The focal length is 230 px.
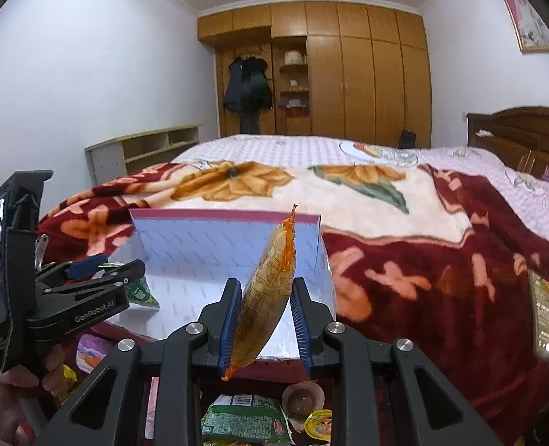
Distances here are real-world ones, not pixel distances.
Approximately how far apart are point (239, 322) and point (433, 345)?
215 mm

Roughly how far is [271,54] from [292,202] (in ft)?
10.71

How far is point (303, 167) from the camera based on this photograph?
75.7 centimetres

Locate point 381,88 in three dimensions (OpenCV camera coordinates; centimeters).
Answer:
(132.4, -164.6, 223.9)

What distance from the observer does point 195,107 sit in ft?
8.54

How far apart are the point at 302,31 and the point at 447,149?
2.25 meters

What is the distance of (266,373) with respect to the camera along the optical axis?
6.33 inches

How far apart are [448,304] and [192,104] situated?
10.107 ft

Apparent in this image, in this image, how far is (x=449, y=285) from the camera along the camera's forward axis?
9.72 inches

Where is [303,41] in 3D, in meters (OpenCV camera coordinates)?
(0.404, -2.365, 2.287)

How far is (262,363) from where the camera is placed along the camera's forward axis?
150 mm

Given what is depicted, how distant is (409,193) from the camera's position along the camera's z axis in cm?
54.7

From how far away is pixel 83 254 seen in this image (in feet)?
1.08

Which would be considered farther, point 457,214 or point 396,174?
point 396,174

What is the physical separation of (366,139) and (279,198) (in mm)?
2514

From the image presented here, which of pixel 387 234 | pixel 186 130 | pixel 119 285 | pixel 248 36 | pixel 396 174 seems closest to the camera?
pixel 119 285

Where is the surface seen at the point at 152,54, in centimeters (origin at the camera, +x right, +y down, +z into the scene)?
(-121.4, -171.5, 161.0)

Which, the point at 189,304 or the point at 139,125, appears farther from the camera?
the point at 139,125

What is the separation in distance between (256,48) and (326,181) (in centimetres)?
326.4

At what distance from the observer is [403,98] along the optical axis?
222.2cm

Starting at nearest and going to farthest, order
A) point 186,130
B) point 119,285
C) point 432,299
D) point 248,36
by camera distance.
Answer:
point 119,285 → point 432,299 → point 186,130 → point 248,36

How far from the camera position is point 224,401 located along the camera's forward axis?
142mm

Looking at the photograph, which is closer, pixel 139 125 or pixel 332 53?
pixel 139 125
